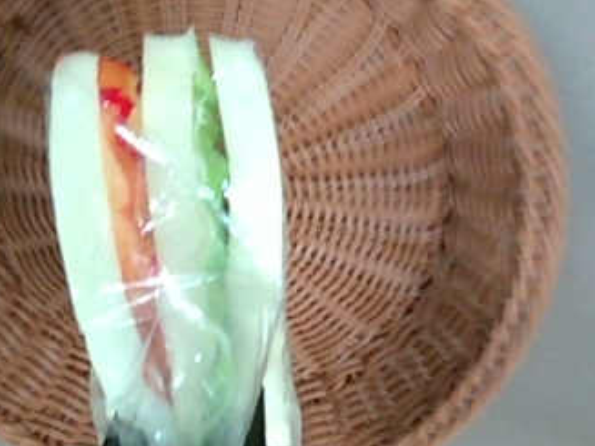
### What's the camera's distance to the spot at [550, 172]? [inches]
approximately 10.3 in

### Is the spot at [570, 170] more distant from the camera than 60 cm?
no

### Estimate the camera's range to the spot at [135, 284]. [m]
approximately 0.130 m

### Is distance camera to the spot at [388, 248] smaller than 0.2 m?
no

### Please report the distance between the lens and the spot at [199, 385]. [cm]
approximately 12.8 cm

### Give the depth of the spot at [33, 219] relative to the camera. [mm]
approximately 332 mm

